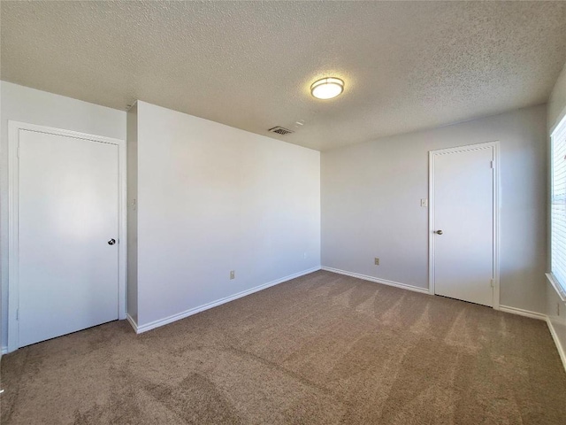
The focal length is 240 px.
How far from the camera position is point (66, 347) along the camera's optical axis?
2322 millimetres

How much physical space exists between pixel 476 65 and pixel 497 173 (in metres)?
1.77

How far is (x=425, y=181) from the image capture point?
3.69 metres

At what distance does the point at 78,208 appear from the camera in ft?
8.58

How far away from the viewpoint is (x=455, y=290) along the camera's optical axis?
3.44 m

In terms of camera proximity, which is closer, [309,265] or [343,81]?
[343,81]

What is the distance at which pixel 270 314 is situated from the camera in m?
3.01

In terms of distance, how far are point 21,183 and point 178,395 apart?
2461mm

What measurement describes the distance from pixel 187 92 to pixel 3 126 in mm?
1693

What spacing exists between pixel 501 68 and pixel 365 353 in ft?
9.07

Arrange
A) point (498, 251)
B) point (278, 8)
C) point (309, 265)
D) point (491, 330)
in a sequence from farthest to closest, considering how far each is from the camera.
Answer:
point (309, 265)
point (498, 251)
point (491, 330)
point (278, 8)

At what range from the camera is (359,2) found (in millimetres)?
1377

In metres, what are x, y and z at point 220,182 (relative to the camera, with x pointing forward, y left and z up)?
(3.35, 0.88, 0.42)

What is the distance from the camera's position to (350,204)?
4586 millimetres

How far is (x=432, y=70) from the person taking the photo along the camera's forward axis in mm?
2053

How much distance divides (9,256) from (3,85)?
5.20 ft

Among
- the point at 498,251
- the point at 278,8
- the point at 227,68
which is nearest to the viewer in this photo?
the point at 278,8

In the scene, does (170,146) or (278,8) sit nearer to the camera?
(278,8)

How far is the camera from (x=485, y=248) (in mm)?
3182

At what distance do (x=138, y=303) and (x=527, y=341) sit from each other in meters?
4.05

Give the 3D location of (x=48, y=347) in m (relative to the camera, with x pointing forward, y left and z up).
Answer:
(2.32, 2.30, -1.32)

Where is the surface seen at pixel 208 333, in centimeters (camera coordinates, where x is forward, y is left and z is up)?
(258, 81, -131)

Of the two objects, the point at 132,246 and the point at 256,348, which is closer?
the point at 256,348
